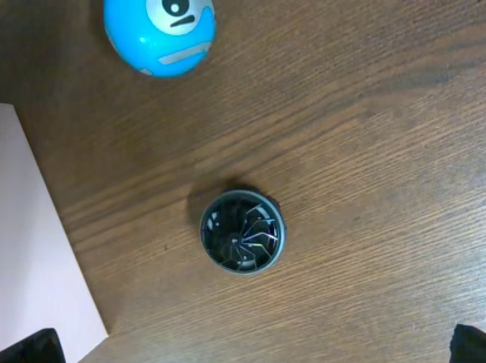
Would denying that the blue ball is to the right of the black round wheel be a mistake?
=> No.
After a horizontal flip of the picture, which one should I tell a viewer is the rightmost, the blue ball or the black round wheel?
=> The blue ball.
